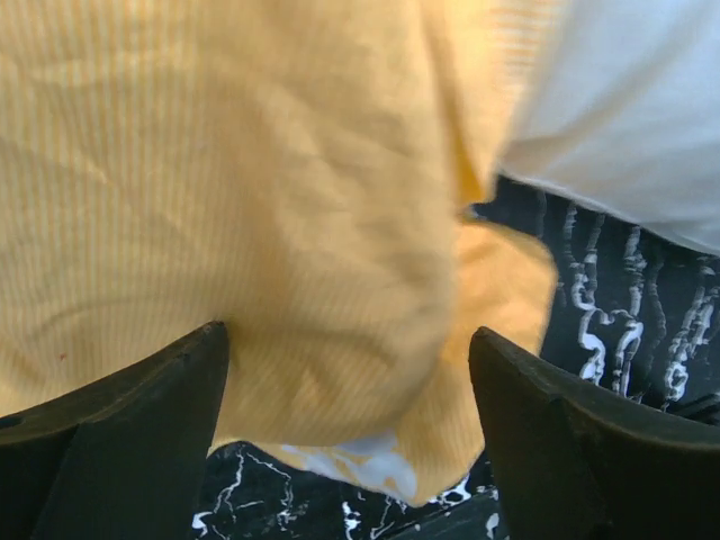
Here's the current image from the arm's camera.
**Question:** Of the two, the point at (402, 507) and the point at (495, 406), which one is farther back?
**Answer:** point at (402, 507)

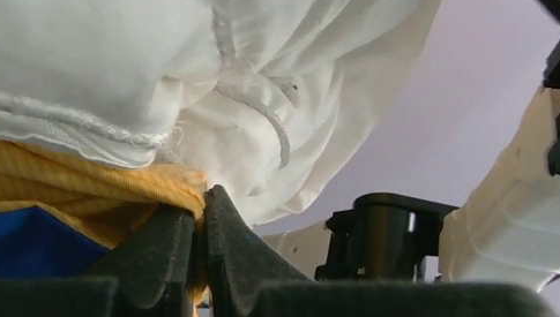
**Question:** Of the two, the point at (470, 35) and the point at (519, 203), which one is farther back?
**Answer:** point at (470, 35)

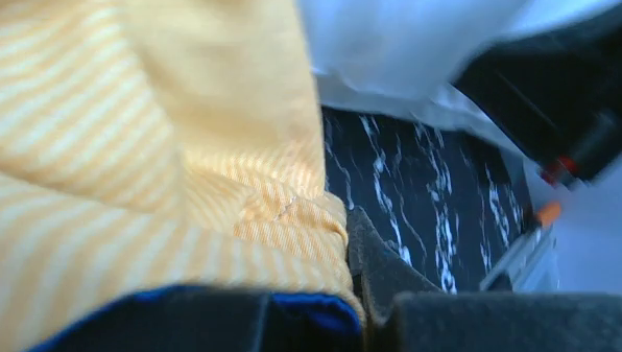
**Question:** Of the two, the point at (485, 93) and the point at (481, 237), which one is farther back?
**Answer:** point at (481, 237)

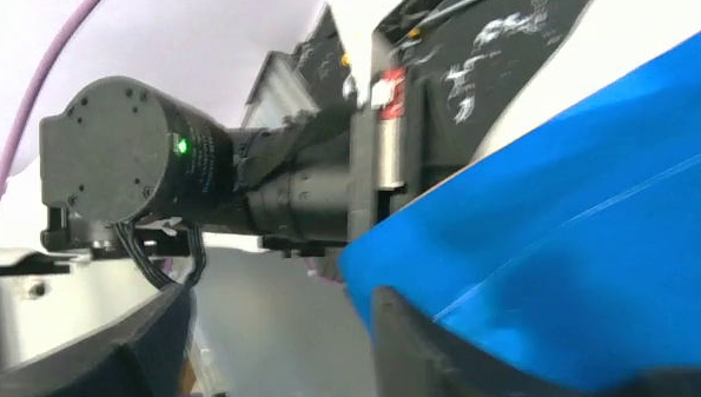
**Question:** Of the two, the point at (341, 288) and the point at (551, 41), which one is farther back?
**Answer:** point at (341, 288)

